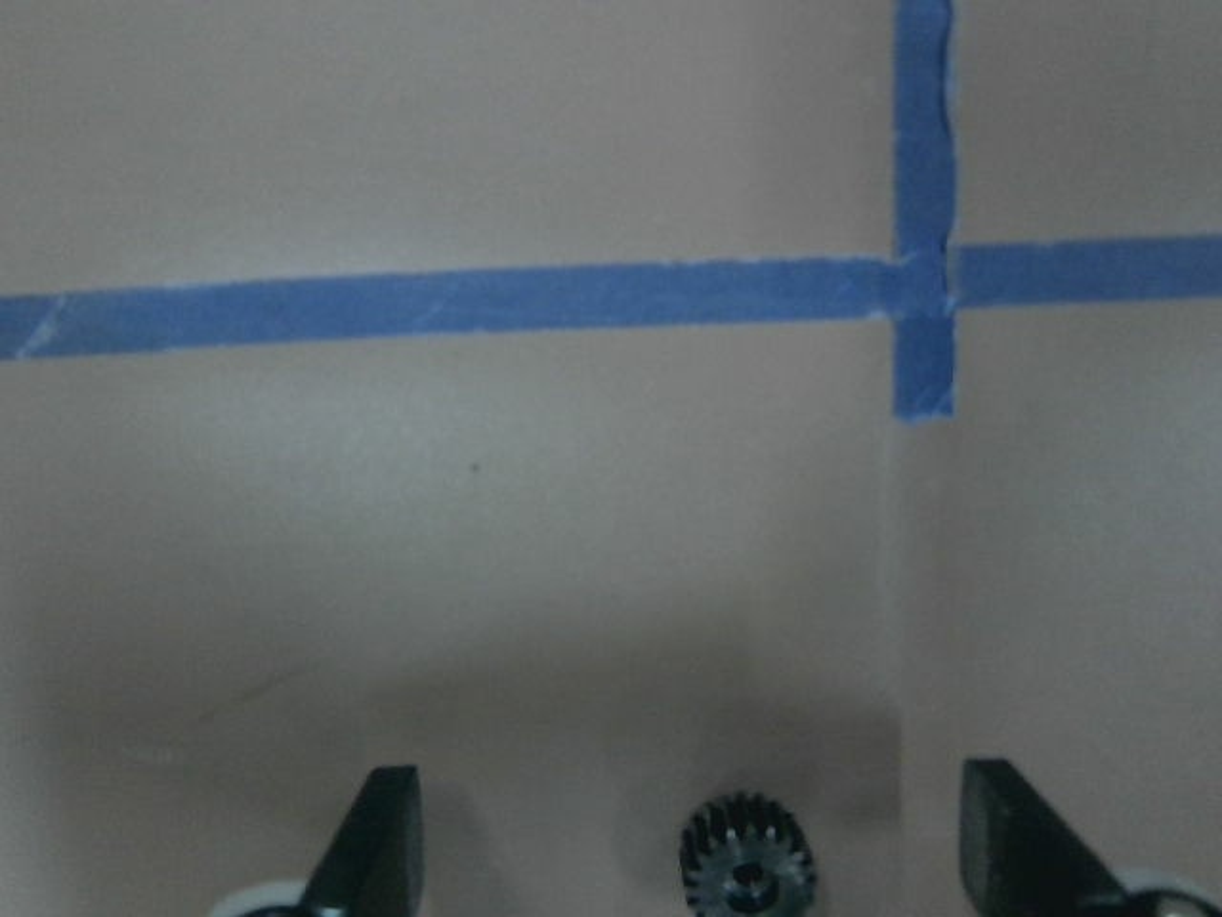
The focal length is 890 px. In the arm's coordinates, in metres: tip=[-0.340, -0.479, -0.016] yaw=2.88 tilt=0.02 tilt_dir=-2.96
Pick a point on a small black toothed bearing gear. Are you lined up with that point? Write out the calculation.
Small black toothed bearing gear: at (745, 854)
Spot straight below the gripper: (684, 779)
Gap right in the image ≈ 0.008 m
Gap up in the image ≈ -0.006 m
Image right, in the arm's axes = (cos(yaw), sin(yaw)) = (cos(2.88), sin(2.88)) = (-0.966, 0.259)
Image up, in the arm's axes = (-sin(yaw), cos(yaw)) = (-0.259, -0.966)
Move = gap right · image right + gap up · image up = 0.008 · (-0.966, 0.259) + (-0.006) · (-0.259, -0.966) = (-0.006, 0.008) m
Goal = tip + move = (-0.340, -0.479) + (-0.006, 0.008) = (-0.346, -0.471) m
Length of the move = √((-0.006)² + 0.008²) = 0.010 m
Lined up (within 0.02 m)? 0.010 < 0.02, so yes
